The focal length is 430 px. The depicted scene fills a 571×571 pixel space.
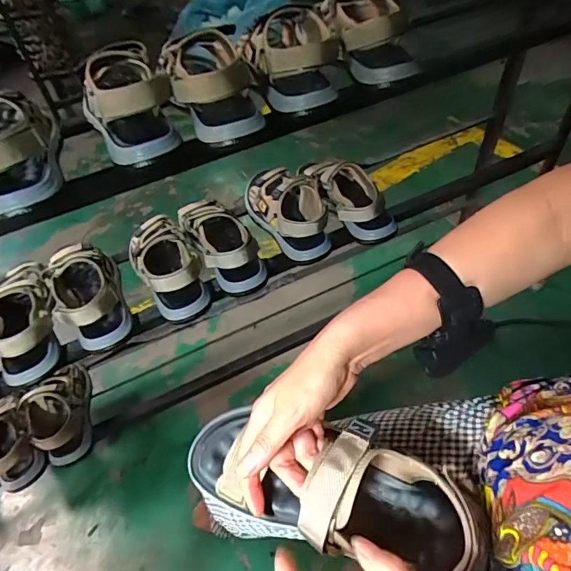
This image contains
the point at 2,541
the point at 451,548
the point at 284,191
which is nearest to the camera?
the point at 451,548

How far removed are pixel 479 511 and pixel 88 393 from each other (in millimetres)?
848

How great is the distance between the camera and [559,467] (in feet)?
1.06

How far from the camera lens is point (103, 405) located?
1.05 m

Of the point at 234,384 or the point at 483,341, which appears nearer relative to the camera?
the point at 483,341

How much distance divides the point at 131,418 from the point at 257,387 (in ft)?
0.99

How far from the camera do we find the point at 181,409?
1.01 meters

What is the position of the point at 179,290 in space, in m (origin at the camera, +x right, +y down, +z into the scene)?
(-0.180, 0.008, 0.721)

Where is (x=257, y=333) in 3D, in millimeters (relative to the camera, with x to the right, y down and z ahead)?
(-79, 137, 1215)

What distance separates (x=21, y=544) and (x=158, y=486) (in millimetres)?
293

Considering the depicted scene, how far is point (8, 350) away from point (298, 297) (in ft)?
2.41

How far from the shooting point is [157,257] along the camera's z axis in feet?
2.71

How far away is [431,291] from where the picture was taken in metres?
0.34

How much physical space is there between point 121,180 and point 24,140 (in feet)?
0.36

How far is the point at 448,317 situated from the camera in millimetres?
345

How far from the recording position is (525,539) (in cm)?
31.1

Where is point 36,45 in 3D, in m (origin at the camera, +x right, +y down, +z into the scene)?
(-1.276, -1.233, 2.183)

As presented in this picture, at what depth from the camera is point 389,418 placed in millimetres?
474

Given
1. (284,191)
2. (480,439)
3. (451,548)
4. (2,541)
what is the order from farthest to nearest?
(2,541), (284,191), (480,439), (451,548)

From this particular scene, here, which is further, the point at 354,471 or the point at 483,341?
the point at 483,341

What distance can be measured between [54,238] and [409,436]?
1484 millimetres

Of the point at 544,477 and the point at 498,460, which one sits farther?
the point at 498,460

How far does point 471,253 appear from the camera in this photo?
342 mm
